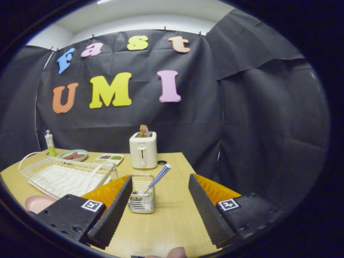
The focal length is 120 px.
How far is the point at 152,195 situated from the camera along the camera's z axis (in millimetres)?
232

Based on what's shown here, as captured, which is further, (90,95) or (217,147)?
(217,147)

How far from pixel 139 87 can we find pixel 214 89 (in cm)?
58.4

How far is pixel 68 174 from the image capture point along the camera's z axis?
29.8cm

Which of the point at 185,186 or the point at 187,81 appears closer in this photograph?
the point at 185,186

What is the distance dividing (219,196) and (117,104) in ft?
2.762

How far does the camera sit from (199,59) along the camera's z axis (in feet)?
2.671

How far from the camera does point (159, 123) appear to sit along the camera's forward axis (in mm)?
826

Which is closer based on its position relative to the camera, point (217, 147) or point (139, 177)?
point (139, 177)

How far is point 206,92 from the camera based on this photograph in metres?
0.847

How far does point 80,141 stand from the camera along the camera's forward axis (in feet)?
2.289

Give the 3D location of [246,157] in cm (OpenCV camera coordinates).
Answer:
(47.4, 19.4, 59.0)

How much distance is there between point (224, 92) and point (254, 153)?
1.817 feet

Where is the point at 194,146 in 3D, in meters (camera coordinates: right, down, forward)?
(0.175, 0.153, 0.876)

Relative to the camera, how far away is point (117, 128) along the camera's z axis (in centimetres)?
76.0

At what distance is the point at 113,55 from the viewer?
680 millimetres

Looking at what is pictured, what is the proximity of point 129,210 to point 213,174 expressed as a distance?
2.999ft

